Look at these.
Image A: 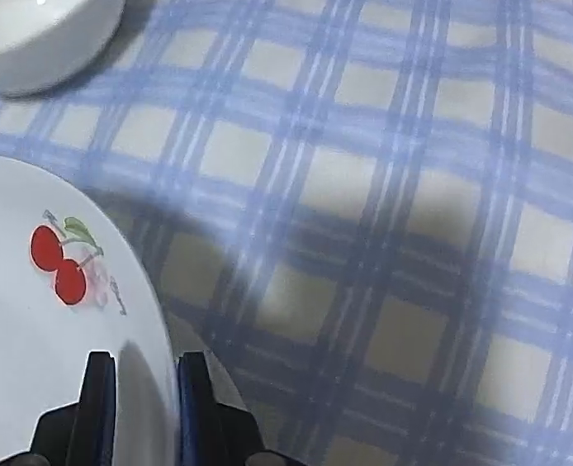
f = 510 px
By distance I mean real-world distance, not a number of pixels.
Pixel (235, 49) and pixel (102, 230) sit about 169 millimeters from each other.
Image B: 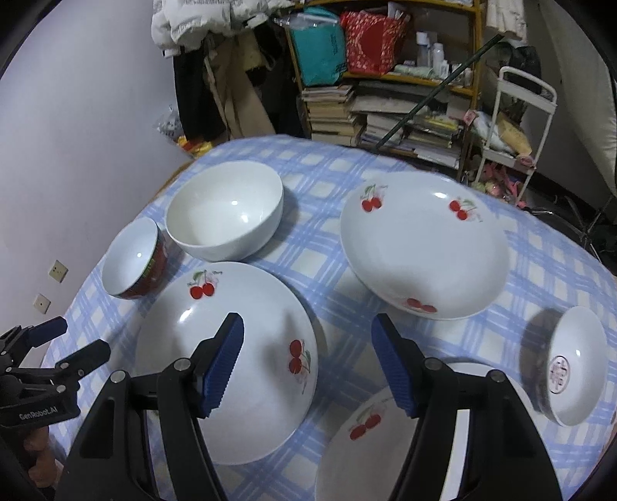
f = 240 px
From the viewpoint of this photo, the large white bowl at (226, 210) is 291 millimeters away.
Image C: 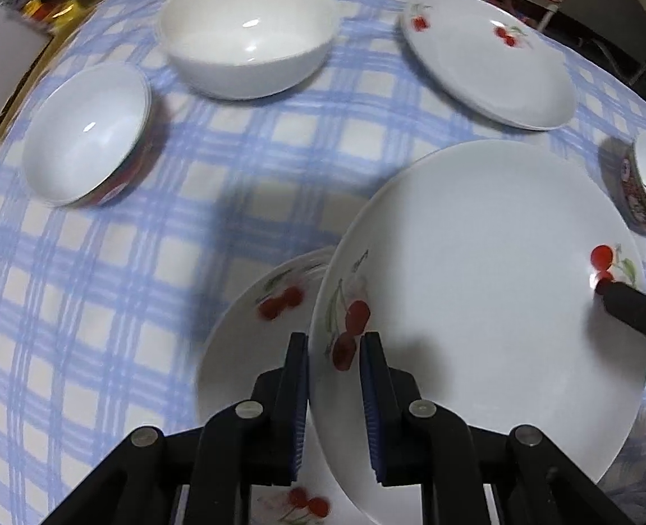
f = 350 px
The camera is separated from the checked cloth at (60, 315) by 198 millimeters.
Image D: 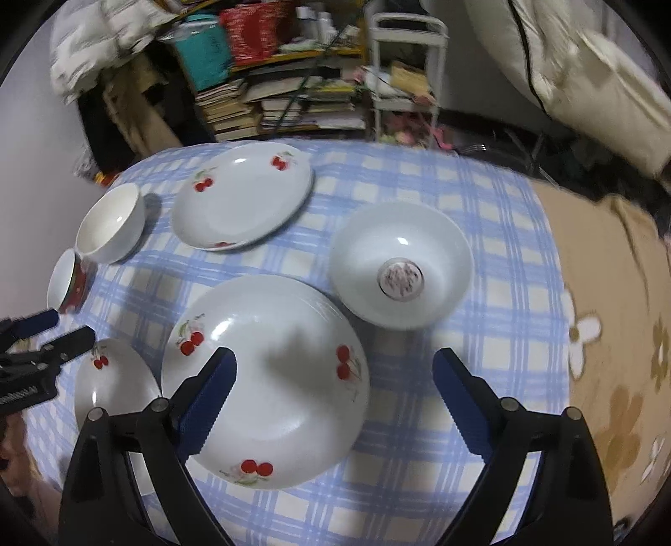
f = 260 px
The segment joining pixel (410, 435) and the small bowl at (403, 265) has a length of 151 millimeters.
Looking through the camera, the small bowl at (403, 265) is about 233 millimeters away.
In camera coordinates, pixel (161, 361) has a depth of 224 millimeters.
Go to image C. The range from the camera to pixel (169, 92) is 240 millimeters.
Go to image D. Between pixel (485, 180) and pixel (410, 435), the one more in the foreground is pixel (410, 435).
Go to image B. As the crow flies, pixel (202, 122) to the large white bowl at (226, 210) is 817 millimeters.
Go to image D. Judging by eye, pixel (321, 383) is 205 millimeters from the camera.
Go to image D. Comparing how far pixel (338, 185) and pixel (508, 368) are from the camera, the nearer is pixel (508, 368).
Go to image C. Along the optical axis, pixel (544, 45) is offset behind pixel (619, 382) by 133 millimeters.
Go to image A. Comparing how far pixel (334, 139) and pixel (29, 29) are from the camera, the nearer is pixel (334, 139).
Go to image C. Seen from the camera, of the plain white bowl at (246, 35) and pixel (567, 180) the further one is the plain white bowl at (246, 35).
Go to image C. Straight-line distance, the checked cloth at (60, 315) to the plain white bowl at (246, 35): 268 millimeters.
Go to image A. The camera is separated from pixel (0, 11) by 287 millimeters.
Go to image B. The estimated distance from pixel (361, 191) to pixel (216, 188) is 177 millimeters.
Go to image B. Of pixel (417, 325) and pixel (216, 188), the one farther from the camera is pixel (216, 188).
